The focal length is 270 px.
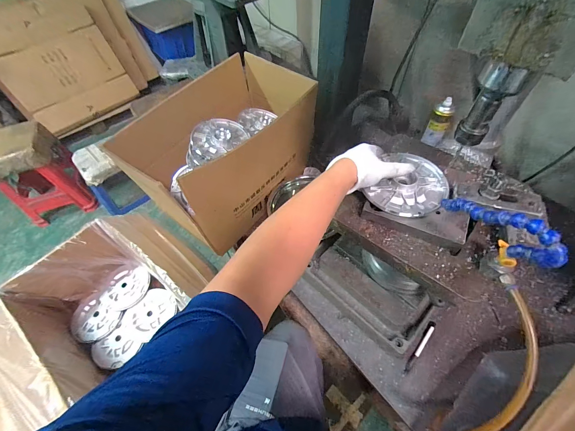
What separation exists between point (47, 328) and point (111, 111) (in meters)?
1.91

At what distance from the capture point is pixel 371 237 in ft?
1.43

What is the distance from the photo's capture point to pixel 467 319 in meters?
0.64

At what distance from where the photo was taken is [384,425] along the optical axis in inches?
39.88

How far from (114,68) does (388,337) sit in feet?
7.64

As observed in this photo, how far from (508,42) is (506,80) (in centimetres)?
5.4

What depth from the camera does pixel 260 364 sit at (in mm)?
564

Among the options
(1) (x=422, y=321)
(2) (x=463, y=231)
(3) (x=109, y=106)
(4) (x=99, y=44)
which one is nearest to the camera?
(2) (x=463, y=231)

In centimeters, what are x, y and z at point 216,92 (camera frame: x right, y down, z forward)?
(-20.7, -36.1, 80.2)

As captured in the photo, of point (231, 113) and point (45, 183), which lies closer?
point (231, 113)

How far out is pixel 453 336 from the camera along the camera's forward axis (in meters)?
0.63

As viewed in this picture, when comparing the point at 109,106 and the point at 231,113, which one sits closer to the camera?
the point at 231,113

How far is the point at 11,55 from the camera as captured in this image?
153.2 centimetres

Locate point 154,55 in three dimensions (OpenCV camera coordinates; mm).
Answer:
(-1066, -1285, 2201)

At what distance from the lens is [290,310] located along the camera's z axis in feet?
3.19

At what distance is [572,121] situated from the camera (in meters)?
0.80

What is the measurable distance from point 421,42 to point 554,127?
1.748ft

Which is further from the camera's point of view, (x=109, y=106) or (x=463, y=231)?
(x=109, y=106)

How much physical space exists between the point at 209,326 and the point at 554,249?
338 millimetres

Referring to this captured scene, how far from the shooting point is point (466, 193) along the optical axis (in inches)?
16.80

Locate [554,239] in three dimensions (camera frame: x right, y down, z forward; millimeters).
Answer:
(253, 23, 260)

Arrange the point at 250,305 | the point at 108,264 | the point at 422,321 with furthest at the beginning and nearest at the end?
the point at 108,264 → the point at 422,321 → the point at 250,305

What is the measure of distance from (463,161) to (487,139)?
8.4cm
